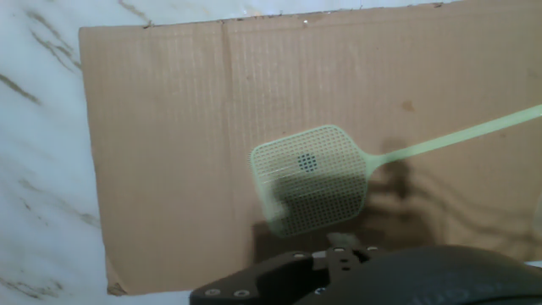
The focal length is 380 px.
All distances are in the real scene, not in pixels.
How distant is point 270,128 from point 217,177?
47 mm

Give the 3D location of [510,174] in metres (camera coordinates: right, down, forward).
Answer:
(0.155, 0.014, 0.255)

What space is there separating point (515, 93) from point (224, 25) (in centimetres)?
19.1

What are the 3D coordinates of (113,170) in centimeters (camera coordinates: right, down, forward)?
(-10.4, 1.1, 24.6)

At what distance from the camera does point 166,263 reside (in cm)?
25.5

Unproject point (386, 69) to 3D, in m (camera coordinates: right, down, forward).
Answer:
(0.070, -0.054, 0.244)

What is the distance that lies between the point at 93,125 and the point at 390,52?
0.193 meters

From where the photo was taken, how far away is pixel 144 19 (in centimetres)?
23.7

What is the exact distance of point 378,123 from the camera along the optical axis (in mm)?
248

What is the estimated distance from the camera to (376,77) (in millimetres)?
244

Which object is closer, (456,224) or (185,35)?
(185,35)

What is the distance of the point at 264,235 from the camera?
0.255m

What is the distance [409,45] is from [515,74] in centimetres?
7.2

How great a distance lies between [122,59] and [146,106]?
0.104 ft

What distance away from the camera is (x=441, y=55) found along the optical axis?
0.245 m

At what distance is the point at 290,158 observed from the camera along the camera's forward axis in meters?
0.249

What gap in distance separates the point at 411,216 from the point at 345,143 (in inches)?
2.62

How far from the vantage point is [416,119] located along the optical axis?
24.8 cm

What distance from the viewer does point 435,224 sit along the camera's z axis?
258 millimetres
